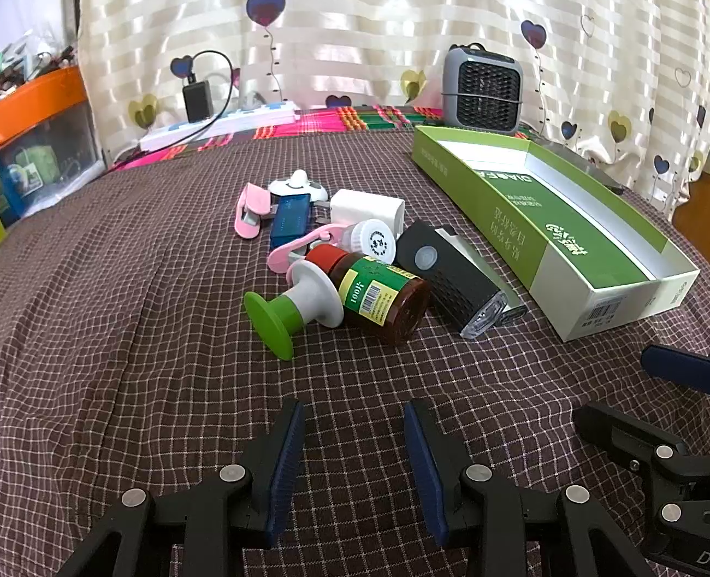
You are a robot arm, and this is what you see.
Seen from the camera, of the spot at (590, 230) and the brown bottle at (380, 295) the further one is the spot at (590, 230).
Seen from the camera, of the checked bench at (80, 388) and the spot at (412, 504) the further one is the checked bench at (80, 388).
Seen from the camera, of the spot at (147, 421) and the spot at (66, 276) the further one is the spot at (66, 276).
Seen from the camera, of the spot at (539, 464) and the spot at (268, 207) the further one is the spot at (268, 207).
